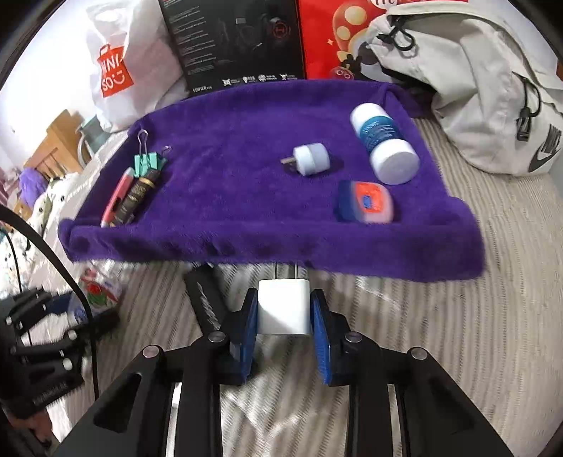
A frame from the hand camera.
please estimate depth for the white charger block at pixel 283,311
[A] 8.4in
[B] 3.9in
B
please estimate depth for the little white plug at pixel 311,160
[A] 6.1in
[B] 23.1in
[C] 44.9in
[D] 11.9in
A
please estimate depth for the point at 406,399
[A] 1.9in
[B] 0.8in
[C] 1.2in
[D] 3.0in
A
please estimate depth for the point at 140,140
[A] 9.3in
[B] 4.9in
A
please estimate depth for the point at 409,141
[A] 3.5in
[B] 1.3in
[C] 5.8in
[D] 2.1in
C
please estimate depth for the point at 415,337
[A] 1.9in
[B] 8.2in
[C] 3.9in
C
